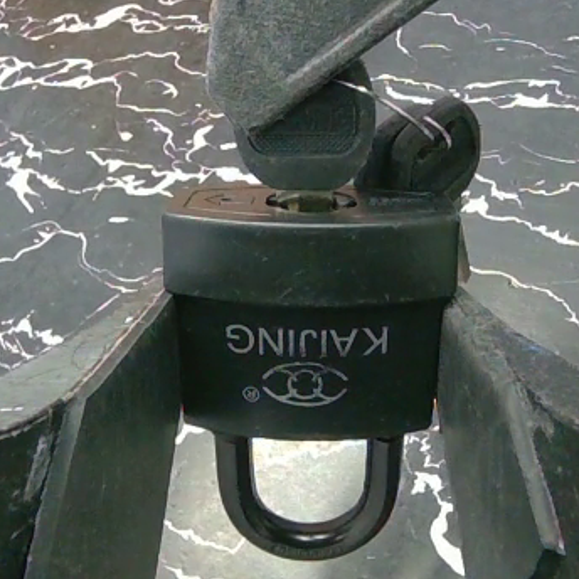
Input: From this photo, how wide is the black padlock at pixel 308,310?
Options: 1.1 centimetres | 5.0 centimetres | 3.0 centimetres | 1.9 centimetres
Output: 5.0 centimetres
